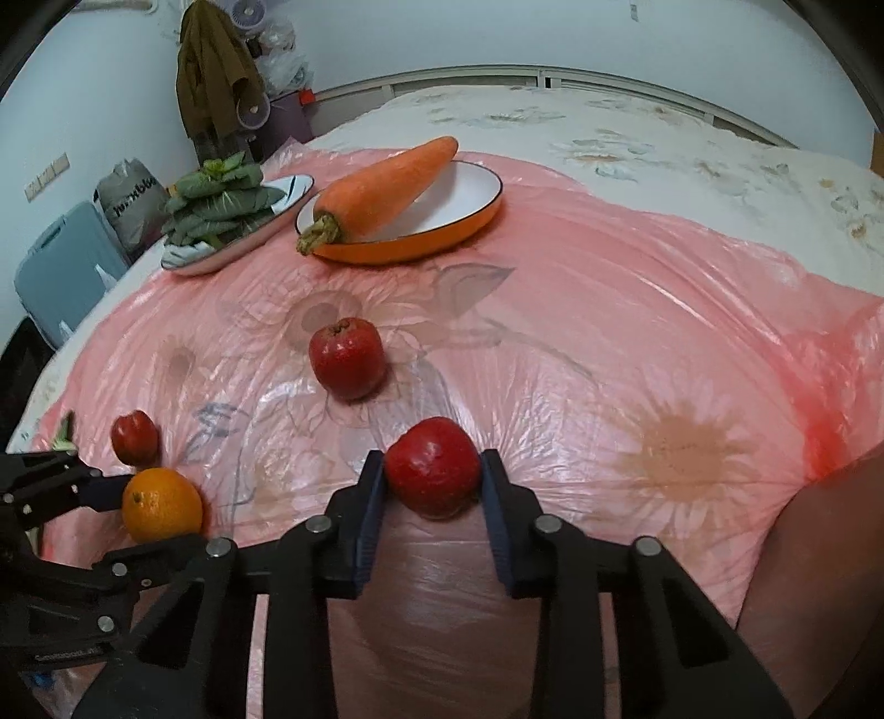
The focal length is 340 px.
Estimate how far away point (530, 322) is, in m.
0.161
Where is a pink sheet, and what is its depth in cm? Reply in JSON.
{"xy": [658, 373], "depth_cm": 13.1}
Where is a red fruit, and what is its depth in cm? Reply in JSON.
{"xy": [431, 468], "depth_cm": 9.9}
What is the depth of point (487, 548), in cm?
10.2
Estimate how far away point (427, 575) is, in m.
0.099
